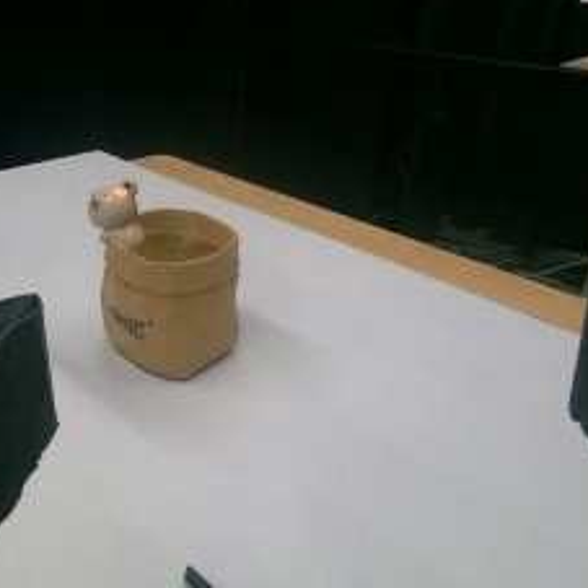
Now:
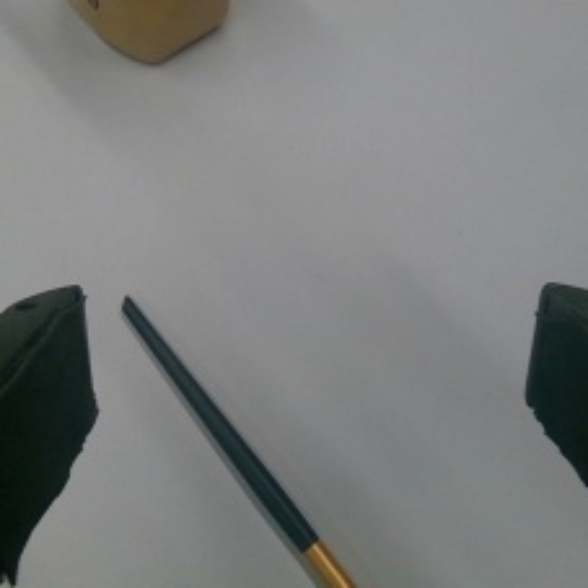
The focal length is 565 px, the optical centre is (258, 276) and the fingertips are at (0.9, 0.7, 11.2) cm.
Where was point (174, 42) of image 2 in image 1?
[199, 363]
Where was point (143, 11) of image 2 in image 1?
[179, 339]
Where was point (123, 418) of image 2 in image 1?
out of view
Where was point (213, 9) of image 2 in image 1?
[228, 336]
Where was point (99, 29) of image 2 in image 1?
[137, 359]
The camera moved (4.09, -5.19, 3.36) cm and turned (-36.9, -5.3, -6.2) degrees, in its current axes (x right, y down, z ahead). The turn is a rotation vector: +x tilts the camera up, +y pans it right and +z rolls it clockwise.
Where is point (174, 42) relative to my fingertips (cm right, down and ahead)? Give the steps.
Same point in image 1: (199, 363)
Lens distortion: small
Corrected for the turn = (199, 363) rotated by (36.9, 5.3, 6.2) degrees = (261, -30)
Shift in x = 261 - 174 = 87 px
Pixels from centre = 261 - 258 = 3 px
Depth = (focal length × move right - pixels from centre × move ahead) / shift = (565 × 4.09 - 3 × 3.36) / 87 = (2310.85 - 10.08) / 87 = 2300.77 / 87 = 26.4 cm
Right of the camera = (x - centre x) × depth / focal length = (174 - 258) × 26.4 / 565 = -3.9 cm
Down from the camera = (y - centre y) × depth / focal length = (42 - 276) × 26.4 / 565 = -10.9 cm
From the fingertips = (right, down, depth) - fingertips = (-3.9, -10.9, 26.4) - (0.9, 0.7, 11.2) = (-4.8, -11.6, 15.2) cm
Is that point where the fingertips would close? no
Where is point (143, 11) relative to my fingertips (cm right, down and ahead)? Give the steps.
Same point in image 1: (179, 339)
Lens distortion: small
Corrected for the turn = (179, 339) rotated by (36.9, 5.3, 6.2) degrees = (241, -63)
Shift in x = 241 - 143 = 98 px
Pixels from centre = 241 - 258 = -17 px
Depth = (focal length × move right - pixels from centre × move ahead) / shift = (565 × 4.09 - (-17) × 3.36) / 98 = (2310.85 - (-57.12)) / 98 = 2367.97 / 98 = 24.2 cm
Right of the camera = (x - centre x) × depth / focal length = (143 - 258) × 24.2 / 565 = -4.9 cm
Down from the camera = (y - centre y) × depth / focal length = (11 - 276) × 24.2 / 565 = -11.4 cm
From the fingertips = (right, down, depth) - fingertips = (-4.9, -11.4, 24.2) - (0.9, 0.7, 11.2) = (-5.8, -12.1, 13.0) cm
Is that point where the fingertips would close? no
